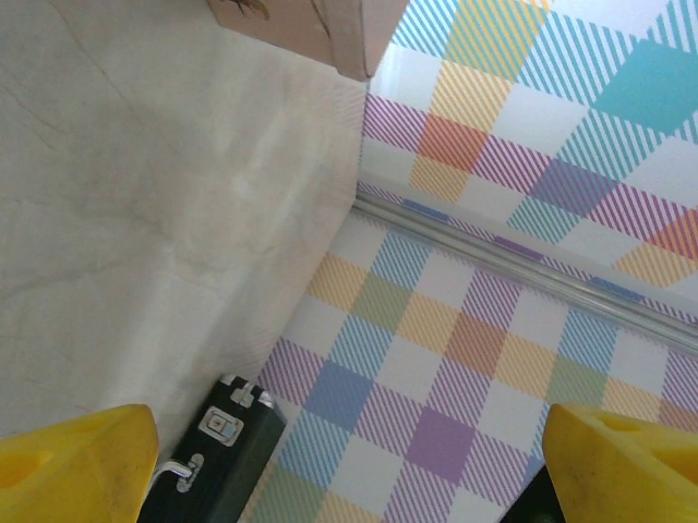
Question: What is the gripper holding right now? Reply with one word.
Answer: Nothing

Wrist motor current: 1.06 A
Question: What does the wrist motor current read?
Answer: The wrist motor current reads 1.06 A.

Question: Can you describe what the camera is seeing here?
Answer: A colorful checked surface fills the right side, with a pale, lightly creased surface on the left and a silvery strip running across the checks. A black item with metal fittings is near the bottom, and part of a brown cardboard-like box is at the top. Two yellow gripper fingers poke in from the lower corners.

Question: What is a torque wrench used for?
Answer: Tightening bolts to a set torque

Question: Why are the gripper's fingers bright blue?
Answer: They aren't blue; they're yellow.

Question: gripper to the black latched case located at column 218, row 448 move?? left right up down fwd back
[inches] Leave out the unit. Count right and down and forward as positive.
Answer: (-4.9, +11.0, +9.1)

